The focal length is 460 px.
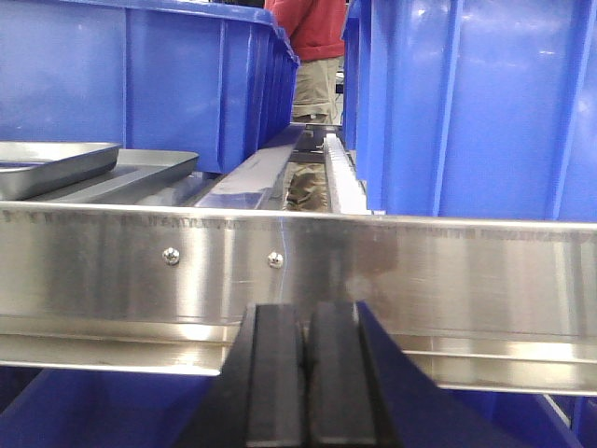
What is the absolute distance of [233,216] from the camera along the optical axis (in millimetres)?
248

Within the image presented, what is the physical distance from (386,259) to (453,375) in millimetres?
75

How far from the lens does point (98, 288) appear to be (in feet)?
0.82

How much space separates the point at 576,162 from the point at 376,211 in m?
0.12

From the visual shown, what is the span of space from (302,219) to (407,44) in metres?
0.12

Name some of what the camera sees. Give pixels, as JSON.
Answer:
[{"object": "roller track", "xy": [340, 173]}]

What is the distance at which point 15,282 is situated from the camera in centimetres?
25.2

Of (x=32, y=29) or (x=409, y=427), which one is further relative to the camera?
(x=32, y=29)

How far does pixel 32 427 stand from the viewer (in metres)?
0.70

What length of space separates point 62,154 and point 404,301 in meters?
0.36

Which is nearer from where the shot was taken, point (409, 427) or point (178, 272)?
point (409, 427)

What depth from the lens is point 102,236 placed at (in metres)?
0.25

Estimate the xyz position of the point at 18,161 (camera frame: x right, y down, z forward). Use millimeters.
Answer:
(-250, -43, 415)

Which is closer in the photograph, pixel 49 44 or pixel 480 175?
pixel 480 175

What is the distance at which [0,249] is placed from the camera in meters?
0.22

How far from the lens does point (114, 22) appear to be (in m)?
0.47

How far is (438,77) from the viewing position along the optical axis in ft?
0.85

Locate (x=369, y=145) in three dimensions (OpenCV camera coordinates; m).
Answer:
(0.046, -0.042, 0.298)
